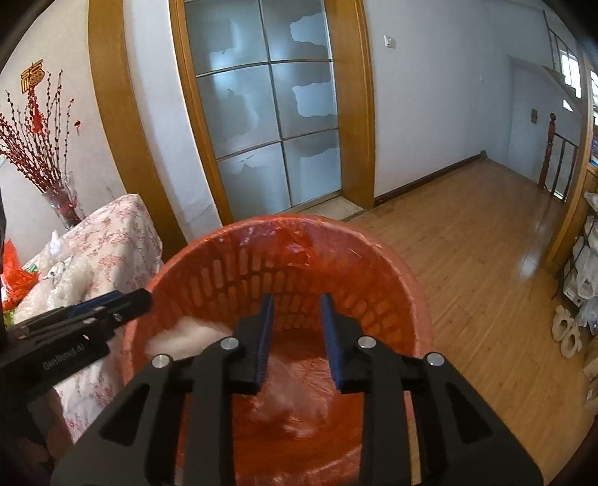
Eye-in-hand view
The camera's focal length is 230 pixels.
**Question:** Work out how far the orange basket located at (283, 239) is from the camera's viewpoint. Roughly is fine. Write numbers in words.
**Answer:** two hundred eighty-four millimetres

**Question:** Work out how far the wooden floor located at (467, 261) is from the camera's viewpoint. Roughly is fine. Write numbers in words.
**Answer:** one thousand one hundred thirteen millimetres

**Question:** Work out how far the point at (246, 108) is from the camera's viewpoint. Roughly is fine. Write numbers in words.
**Answer:** one thousand one hundred twenty-one millimetres

**Question:** Work out how far the point at (169, 217) is from the camera's viewpoint. Roughly is fine. Write numbers in words.
**Answer:** nine hundred twenty-three millimetres

**Question:** Work out how far the point at (284, 268) is from the camera's viewpoint. Roughly is fine. Write numbers in words.
**Answer:** three hundred thirteen millimetres

